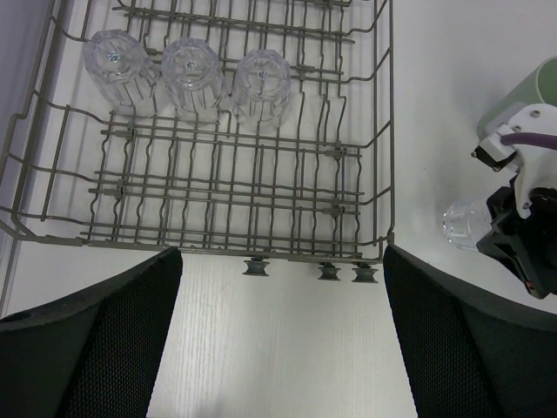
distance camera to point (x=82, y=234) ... 17 in
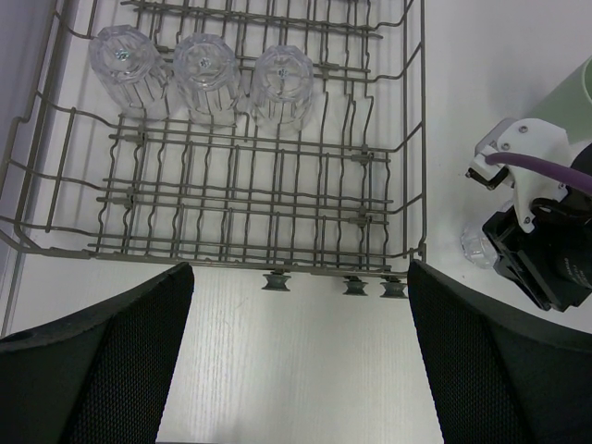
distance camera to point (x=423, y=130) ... 16 in
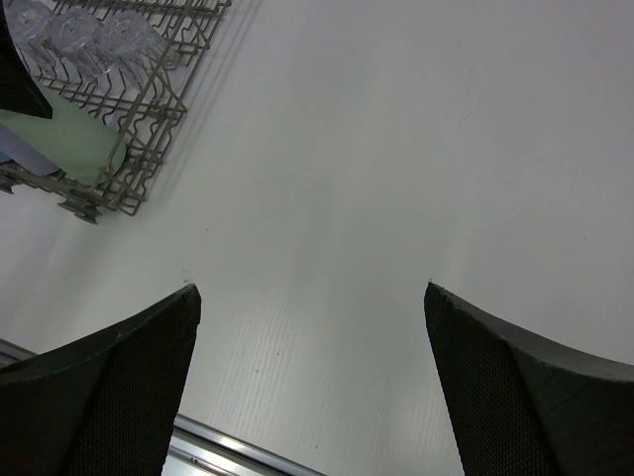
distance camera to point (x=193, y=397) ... 16 in
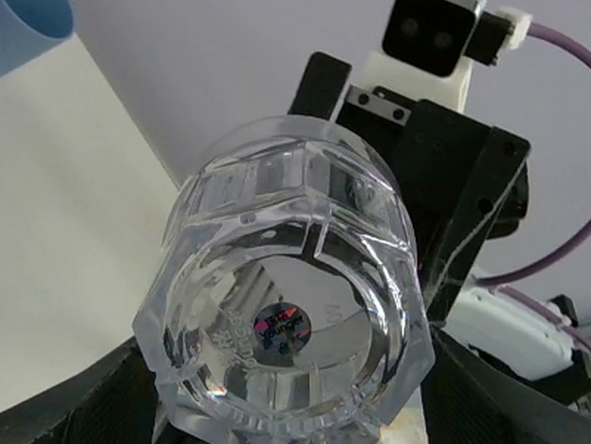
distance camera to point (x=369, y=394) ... 5 in
